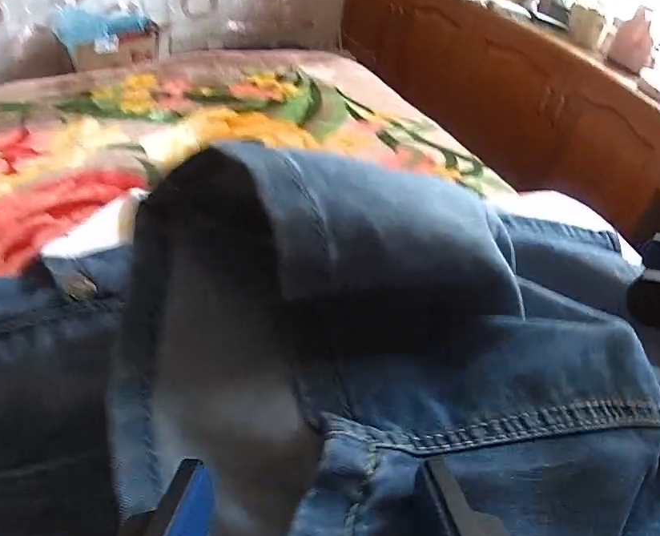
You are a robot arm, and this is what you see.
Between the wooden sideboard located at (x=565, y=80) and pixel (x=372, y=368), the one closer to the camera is pixel (x=372, y=368).
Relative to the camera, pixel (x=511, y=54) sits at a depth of 1392 millimetres.
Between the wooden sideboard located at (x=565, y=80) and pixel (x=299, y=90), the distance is 767 millimetres.
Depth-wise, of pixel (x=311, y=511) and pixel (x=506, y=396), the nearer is pixel (x=311, y=511).
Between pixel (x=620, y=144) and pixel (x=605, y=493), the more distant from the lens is pixel (x=620, y=144).
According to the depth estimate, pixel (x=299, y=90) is 1141 millimetres from the camera.
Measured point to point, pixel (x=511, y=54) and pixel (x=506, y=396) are 1530 millimetres apart.
